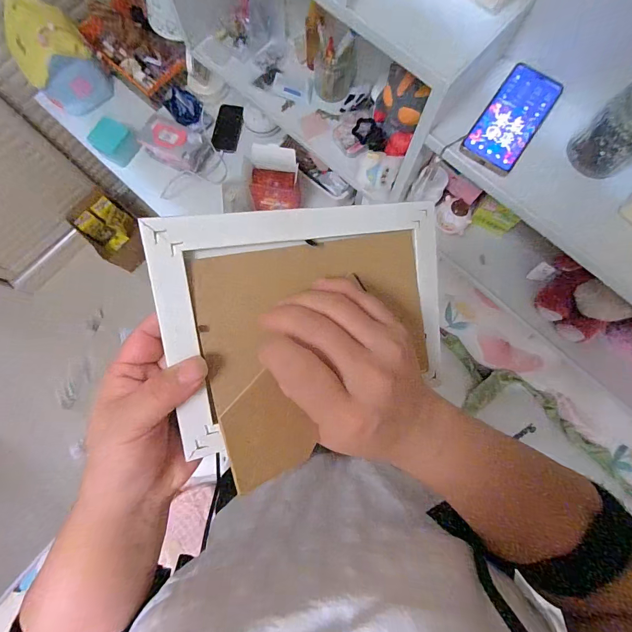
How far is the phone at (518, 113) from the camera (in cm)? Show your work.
Opposite edges: (541, 73), (480, 163)
Real span across the line of sight ≈ 15.8 cm
Span in the image = √((541 - 480)² + (163 - 73)²) = 109 px
Focal length ≈ 350 px
Distance from the camera = focal length × real span / span in the image = 350 × 15.8 / 109 = 50.7 cm
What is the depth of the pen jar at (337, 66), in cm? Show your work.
Opposite edges: (332, 36), (332, 103)
Real span across the line of sight ≈ 14.1 cm
Span in the image = 103 - 36 = 67 px
Distance from the camera = focal length × real span / span in the image = 350 × 14.1 / 67 = 73.7 cm
